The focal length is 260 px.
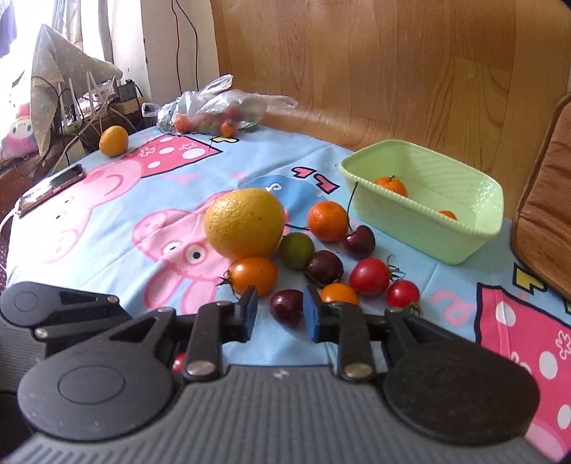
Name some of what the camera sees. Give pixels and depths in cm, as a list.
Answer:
- phone (50,189): 36.1 cm
- dark cherry (287,308): 16.9 cm
- yellow fruit (113,140): 43.4 cm
- green fruit (296,250): 20.8 cm
- pale green basket (421,228): 20.9 cm

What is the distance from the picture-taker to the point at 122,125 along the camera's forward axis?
25.46 inches

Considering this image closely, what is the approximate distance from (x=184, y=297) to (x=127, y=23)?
0.925 m

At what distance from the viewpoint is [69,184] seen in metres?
0.375

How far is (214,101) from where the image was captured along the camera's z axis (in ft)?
1.545

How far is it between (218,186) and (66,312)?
24.4 cm

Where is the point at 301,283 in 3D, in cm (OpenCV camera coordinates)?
(1.8, 4.3, 20.7)

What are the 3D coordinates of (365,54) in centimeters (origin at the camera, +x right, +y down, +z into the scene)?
(14.4, -28.6, 35.3)

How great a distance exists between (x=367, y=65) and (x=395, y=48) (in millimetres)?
63

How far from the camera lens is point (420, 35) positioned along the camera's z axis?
267mm

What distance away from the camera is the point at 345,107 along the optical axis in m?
0.449

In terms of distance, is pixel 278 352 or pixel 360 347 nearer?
pixel 360 347

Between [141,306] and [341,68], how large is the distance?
0.464 metres

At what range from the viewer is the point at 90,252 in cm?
24.1

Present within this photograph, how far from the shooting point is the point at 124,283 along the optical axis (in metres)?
0.208

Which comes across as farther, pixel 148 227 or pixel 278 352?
pixel 148 227

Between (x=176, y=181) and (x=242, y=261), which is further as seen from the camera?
(x=176, y=181)

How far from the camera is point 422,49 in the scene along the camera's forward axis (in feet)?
0.922
